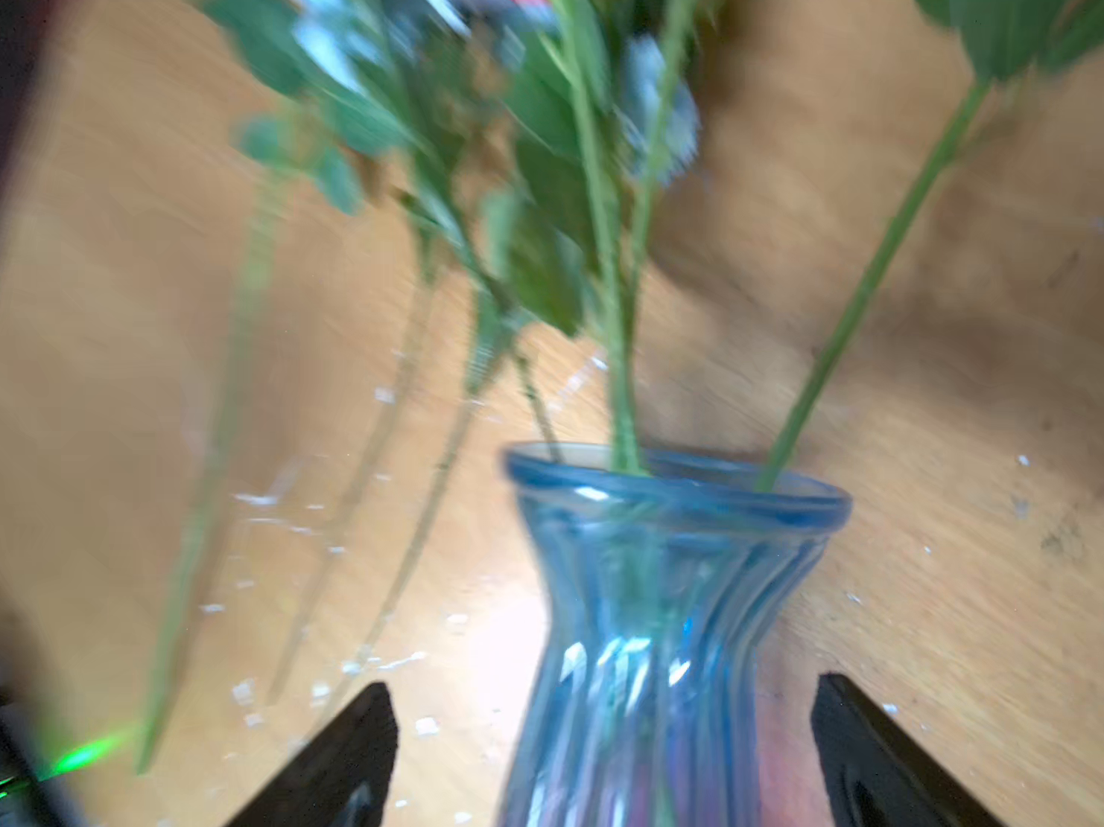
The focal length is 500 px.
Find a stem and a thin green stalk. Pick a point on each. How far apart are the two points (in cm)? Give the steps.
Stem: at (404, 382), depth ≈ 24.0 cm
Thin green stalk: at (255, 278), depth ≈ 27.2 cm
Gap across the image ≈ 10.9 cm
Depth gap = 27.2 − 24.0 = 3.2 cm
Distance = √(gap across the image² + depth gap²) = √(10.9² + 3.2²) = 11.4 cm
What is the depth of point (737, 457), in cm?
19.0
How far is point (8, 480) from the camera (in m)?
0.35
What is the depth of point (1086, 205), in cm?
15.6
